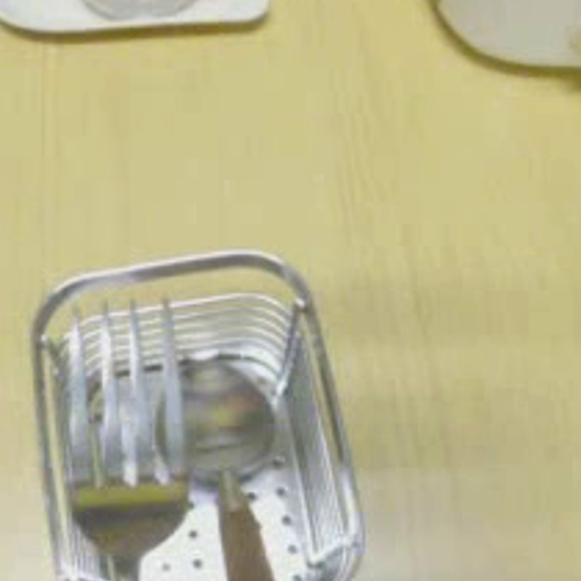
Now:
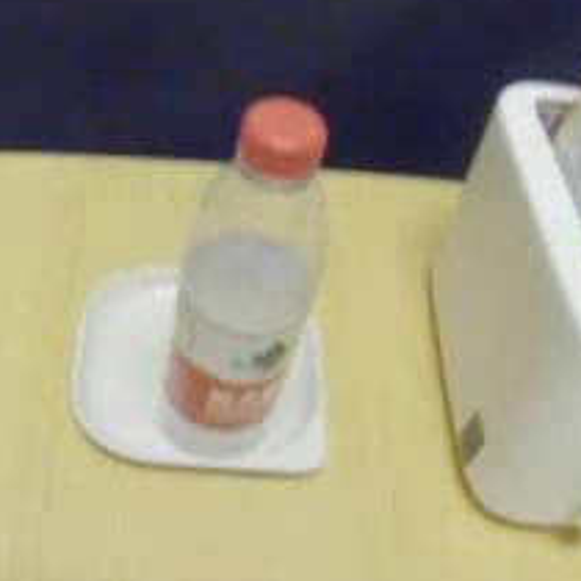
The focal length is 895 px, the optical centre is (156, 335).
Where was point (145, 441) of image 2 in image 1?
[60, 13]
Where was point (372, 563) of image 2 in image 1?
[342, 122]
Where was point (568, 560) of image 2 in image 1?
out of view
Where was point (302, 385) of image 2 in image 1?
out of view
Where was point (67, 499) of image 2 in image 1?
out of view
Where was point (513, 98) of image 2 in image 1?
out of view
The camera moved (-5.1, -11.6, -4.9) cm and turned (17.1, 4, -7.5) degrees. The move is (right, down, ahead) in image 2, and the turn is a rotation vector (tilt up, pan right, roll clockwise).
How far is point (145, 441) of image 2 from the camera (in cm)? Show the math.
Match in image 1: (60, 13)
Lens distortion: too large to triangulate
Estimated depth: about 47.4 cm
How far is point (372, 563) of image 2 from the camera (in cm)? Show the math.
Match in image 1: (342, 122)
Lens distortion: too large to triangulate
Estimated depth: about 43.5 cm
